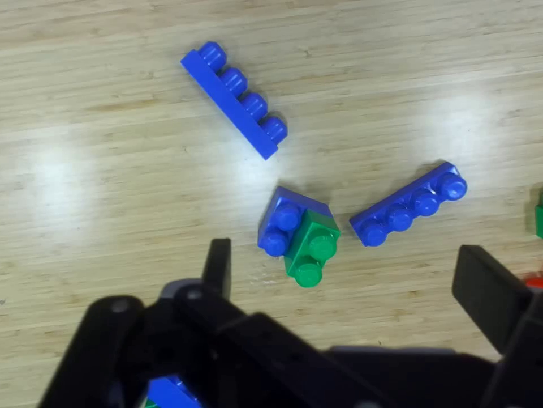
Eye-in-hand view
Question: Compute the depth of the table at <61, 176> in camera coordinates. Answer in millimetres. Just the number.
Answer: 465

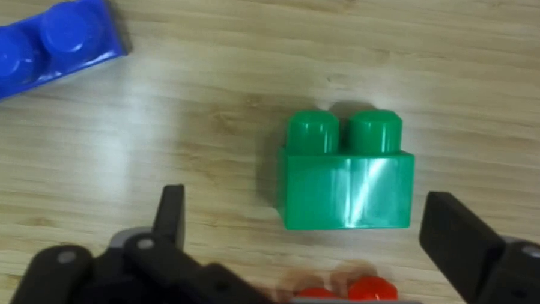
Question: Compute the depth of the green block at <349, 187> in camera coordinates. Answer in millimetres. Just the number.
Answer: 232

